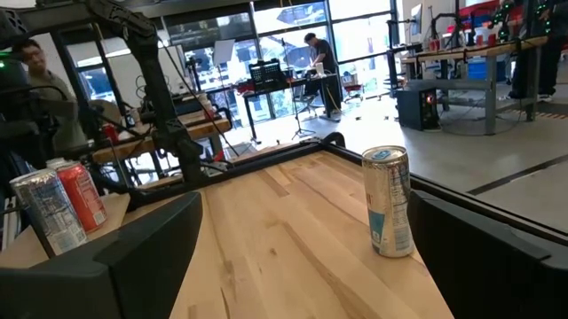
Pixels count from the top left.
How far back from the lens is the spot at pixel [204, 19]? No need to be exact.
400 cm.
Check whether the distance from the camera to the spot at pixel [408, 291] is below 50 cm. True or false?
True.
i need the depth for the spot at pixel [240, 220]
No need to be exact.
54 cm.
